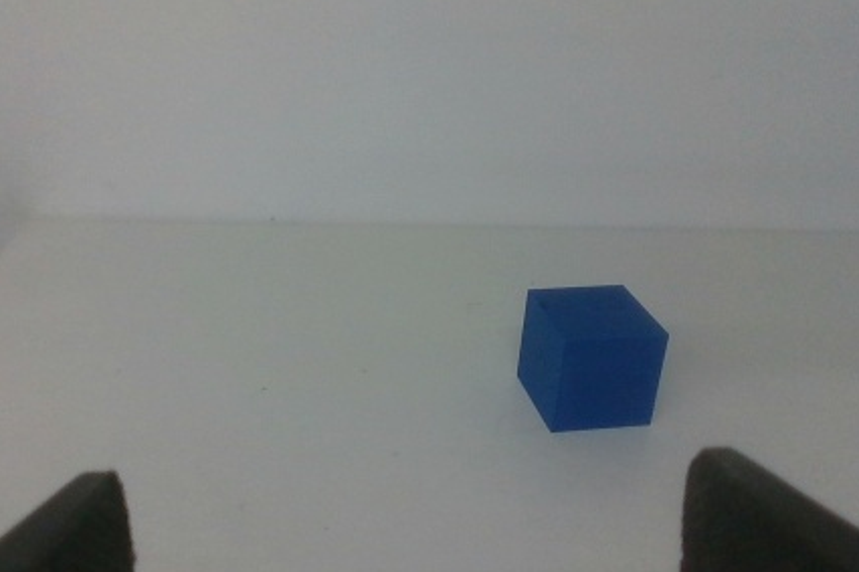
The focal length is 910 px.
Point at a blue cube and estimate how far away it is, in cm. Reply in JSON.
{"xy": [595, 342], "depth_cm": 41.9}
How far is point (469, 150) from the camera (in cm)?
64.8
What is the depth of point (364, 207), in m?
0.667
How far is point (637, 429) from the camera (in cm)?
45.2
